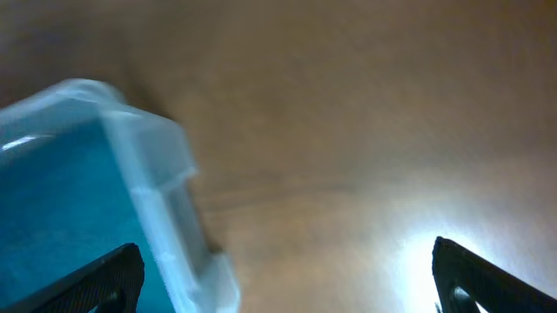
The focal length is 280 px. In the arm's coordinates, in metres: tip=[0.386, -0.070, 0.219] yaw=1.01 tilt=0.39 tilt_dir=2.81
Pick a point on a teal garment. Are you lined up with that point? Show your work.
Teal garment: pixel (68, 217)
Where the gripper would land: (295, 177)
Offset right in the image ≈ -0.201 m
Offset up in the image ≈ -0.029 m
Image right, in the arm's axes = (cos(yaw), sin(yaw)) = (cos(1.01), sin(1.01)) = (0.532, 0.847)
Image up, in the arm's axes = (-sin(yaw), cos(yaw)) = (-0.847, 0.532)
Move = offset right × image right + offset up × image up = -0.201 × (0.532, 0.847) + (-0.029) × (-0.847, 0.532) = (-0.082, -0.186) m
Goal = tip + move = (0.386, -0.070) + (-0.082, -0.186) = (0.304, -0.256) m
Distance to move = √((-0.082)² + (-0.186)²) = 0.203 m
Lined up (within 0.02 m)? 0.203 ≥ 0.02, so no
